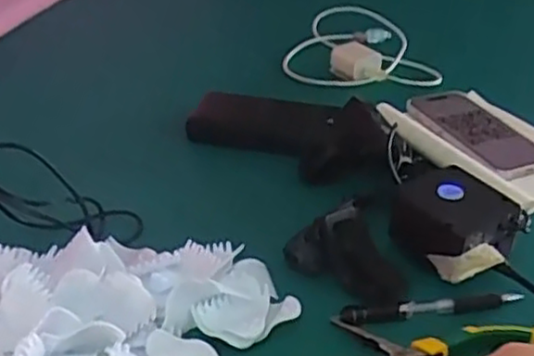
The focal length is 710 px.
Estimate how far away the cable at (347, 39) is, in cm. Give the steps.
Edge pixels: (283, 71), (439, 71)
True span across the view: about 20.6 cm
Span in the image = 439 - 283 = 156 px
Distance = focal length * true span / span in the image = 710 * 20.6 / 156 = 93.8 cm
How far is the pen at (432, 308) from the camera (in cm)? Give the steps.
Edge pixels: (339, 317), (524, 299)
True span across the view: about 13.8 cm
Span in the image = sqrt((524 - 339)^2 + (317 - 299)^2) = 186 px
Distance = focal length * true span / span in the image = 710 * 13.8 / 186 = 52.7 cm
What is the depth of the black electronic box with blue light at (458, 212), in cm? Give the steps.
Edge pixels: (390, 217), (527, 215)
True span across the view: about 10.8 cm
Span in the image = sqrt((527 - 390)^2 + (217 - 215)^2) = 137 px
Distance = focal length * true span / span in the image = 710 * 10.8 / 137 = 56.0 cm
